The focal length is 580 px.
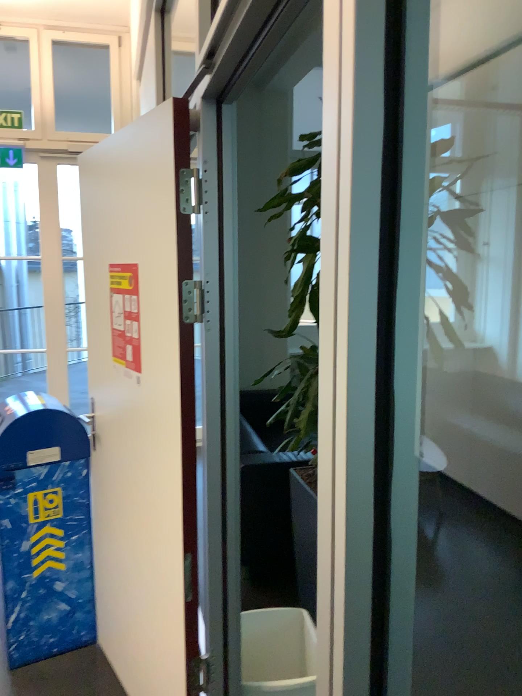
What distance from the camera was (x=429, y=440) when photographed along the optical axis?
3.38 metres

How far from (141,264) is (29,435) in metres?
1.01

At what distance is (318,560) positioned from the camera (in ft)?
2.29

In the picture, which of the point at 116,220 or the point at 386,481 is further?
the point at 116,220

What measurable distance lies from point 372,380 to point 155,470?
4.24 feet

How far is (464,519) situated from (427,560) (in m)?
0.66

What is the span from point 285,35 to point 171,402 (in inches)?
39.8

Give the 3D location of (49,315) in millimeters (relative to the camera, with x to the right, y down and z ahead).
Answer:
(-1787, -211, 4887)

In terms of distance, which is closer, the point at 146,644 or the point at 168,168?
the point at 168,168

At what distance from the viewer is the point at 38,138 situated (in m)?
4.64

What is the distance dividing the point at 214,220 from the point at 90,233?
834mm

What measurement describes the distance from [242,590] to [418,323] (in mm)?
2780

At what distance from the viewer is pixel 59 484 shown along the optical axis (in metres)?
2.39

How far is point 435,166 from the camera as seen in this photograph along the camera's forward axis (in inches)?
95.0

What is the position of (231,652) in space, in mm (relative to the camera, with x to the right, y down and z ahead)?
(-89, 964, 1781)

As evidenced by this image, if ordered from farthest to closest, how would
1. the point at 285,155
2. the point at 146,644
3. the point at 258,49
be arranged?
the point at 285,155, the point at 146,644, the point at 258,49

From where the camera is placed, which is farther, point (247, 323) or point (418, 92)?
point (247, 323)

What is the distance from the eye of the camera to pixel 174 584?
1.71 metres

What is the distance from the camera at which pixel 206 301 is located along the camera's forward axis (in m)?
1.61

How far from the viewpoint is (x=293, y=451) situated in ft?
8.82

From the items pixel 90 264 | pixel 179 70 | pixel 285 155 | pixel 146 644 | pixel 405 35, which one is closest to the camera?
pixel 405 35

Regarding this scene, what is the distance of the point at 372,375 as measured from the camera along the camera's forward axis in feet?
2.07

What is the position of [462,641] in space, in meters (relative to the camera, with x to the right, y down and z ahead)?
(0.90, 1.34, 2.57)
